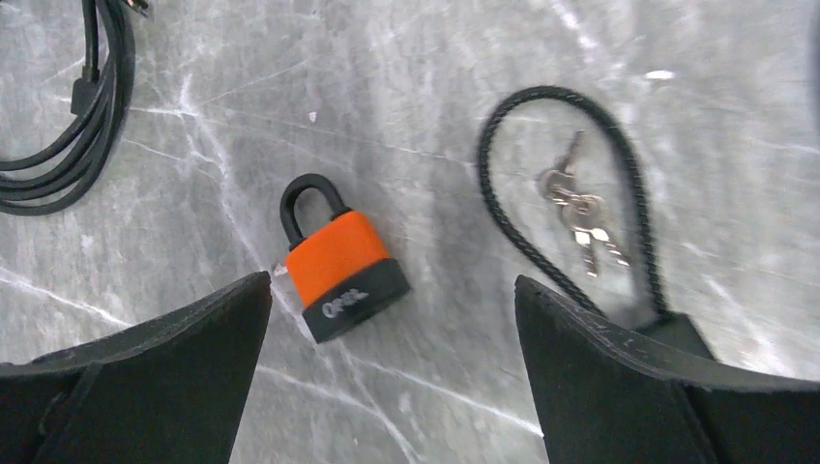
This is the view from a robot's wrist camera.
For alignment with the key located at (585, 213), what lateral step should the arm take? A rough figure will do. Use a full sentence.

The left-right offset of the key located at (585, 213) with respect to the end effector is 78 millimeters to the right.

Right or left: which way to slide the gripper toward the lock? Use a full sentence.

To bring the tool in line with the lock, nudge it left.

How much reach is still needed along the approach axis to get level with the key located at (585, 213)? A rough figure will do. Use a full sentence.

The forward distance from the fingertips along the gripper's axis to the key located at (585, 213) is 35 millimeters.

